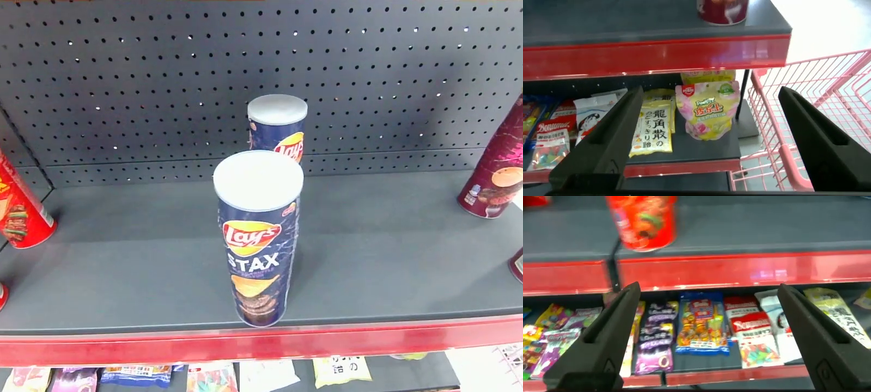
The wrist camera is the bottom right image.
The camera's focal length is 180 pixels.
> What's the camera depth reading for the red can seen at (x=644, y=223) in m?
0.186 m
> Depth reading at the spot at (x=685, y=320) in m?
0.587 m
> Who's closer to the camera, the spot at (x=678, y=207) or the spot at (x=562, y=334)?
the spot at (x=678, y=207)
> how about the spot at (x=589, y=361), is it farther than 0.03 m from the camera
yes
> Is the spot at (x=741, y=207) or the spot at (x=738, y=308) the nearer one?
the spot at (x=741, y=207)
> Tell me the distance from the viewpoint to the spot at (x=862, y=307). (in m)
0.657 m
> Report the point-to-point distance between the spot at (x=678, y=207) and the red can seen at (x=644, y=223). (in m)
0.131 m
